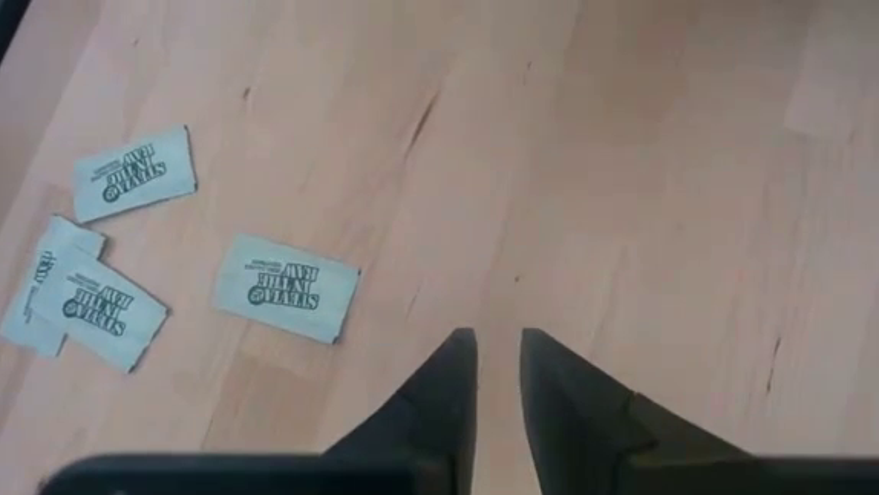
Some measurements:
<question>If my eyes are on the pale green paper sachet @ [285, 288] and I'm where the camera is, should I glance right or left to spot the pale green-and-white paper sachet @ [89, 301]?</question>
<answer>left</answer>
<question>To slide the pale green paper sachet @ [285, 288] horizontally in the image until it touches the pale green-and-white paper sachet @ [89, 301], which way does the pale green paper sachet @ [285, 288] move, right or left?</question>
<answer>left</answer>
